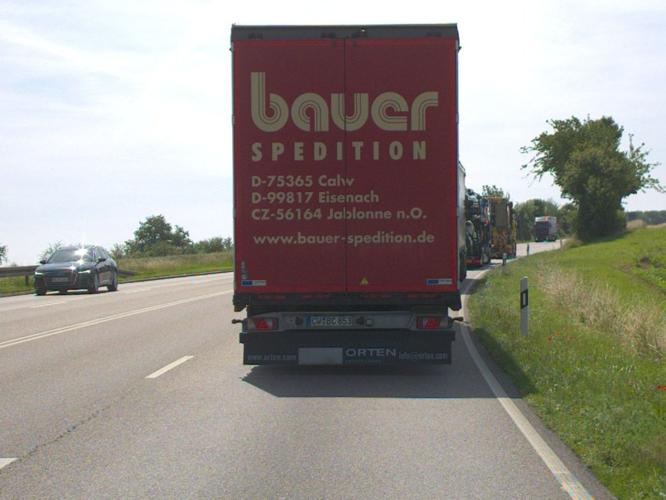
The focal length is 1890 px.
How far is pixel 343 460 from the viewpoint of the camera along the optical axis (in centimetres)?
1319

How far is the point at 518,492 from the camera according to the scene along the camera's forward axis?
11619 mm

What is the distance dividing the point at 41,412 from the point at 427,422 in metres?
3.55

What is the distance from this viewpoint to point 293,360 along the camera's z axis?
20958 millimetres

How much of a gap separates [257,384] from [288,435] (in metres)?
5.25

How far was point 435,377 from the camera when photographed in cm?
2111

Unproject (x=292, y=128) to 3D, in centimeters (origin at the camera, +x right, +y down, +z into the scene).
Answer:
(-45, -132, 2085)

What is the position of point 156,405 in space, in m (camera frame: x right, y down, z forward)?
(-1.64, 1.44, 17.67)

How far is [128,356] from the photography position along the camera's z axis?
2515 centimetres

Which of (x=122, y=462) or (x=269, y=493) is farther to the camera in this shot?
(x=122, y=462)

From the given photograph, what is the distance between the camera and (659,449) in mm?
12890

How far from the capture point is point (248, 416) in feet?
54.1

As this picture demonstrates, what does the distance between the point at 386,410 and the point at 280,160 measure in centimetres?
455

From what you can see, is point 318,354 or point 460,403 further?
point 318,354

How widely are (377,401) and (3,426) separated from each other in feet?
12.8

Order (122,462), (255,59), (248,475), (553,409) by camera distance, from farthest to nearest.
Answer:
(255,59), (553,409), (122,462), (248,475)

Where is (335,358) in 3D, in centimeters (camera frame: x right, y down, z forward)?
(2, 119, 2093)

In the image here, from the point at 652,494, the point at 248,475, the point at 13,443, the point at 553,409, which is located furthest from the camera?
the point at 553,409

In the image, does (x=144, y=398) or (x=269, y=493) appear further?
(x=144, y=398)

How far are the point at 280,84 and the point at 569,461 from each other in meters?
8.60

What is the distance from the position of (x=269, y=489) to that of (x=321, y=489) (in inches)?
13.5

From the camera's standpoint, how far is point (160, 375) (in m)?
21.3

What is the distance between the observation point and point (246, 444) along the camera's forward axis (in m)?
14.2
